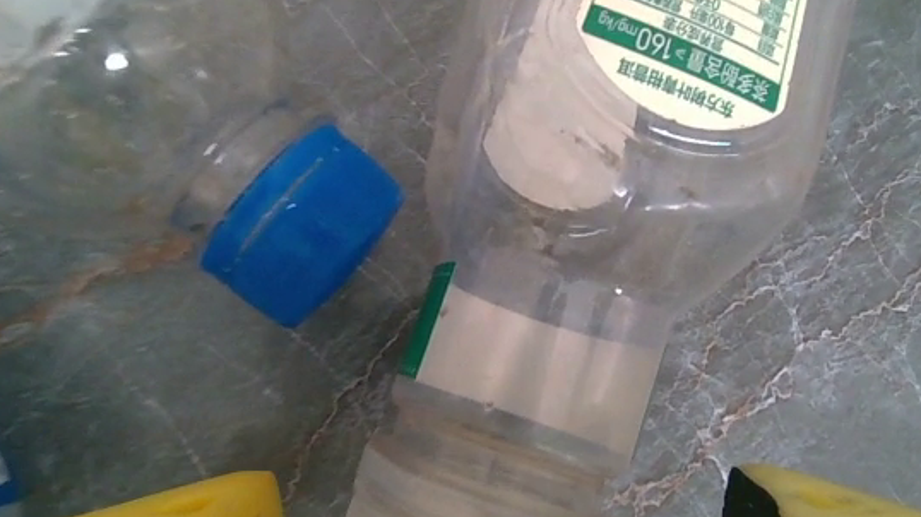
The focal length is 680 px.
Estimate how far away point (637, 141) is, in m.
0.089
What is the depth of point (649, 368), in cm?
10.0
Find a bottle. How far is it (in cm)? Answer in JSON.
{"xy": [118, 101], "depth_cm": 9.0}
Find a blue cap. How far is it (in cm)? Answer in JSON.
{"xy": [290, 242], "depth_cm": 9.7}
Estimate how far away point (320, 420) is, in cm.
12.9
